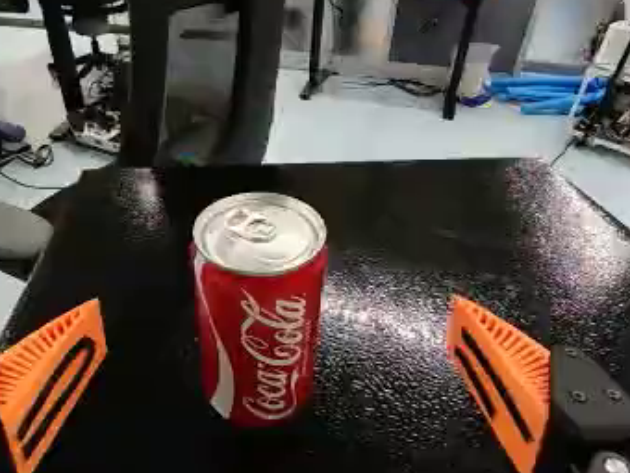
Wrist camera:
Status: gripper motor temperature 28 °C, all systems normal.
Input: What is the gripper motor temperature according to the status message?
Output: The gripper motor temperature is 28 °C.
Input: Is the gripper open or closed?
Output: Wide open
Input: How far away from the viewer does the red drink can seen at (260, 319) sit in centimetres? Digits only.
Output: 17.6
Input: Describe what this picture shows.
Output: A red Coca-Cola can stands on a shiny black table between two orange gripper fingers, with a chair and some equipment in the room behind.
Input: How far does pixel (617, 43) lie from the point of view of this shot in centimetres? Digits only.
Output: 215.2
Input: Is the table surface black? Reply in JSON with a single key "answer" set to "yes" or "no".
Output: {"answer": "yes"}
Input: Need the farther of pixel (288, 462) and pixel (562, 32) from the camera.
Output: pixel (562, 32)
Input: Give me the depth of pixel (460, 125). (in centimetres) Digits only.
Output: 264.6
